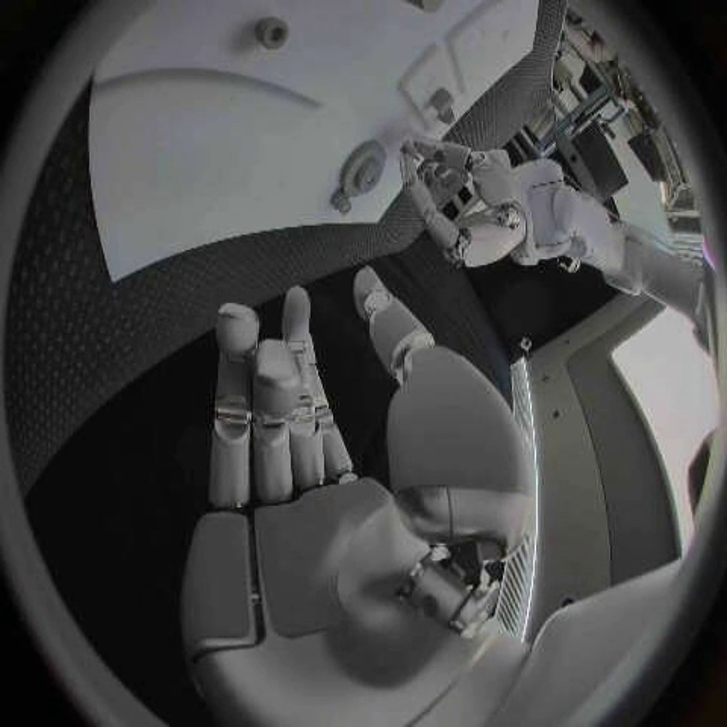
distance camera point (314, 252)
300 mm.
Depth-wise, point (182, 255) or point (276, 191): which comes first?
Point (182, 255).
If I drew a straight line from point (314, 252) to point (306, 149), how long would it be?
169 mm.
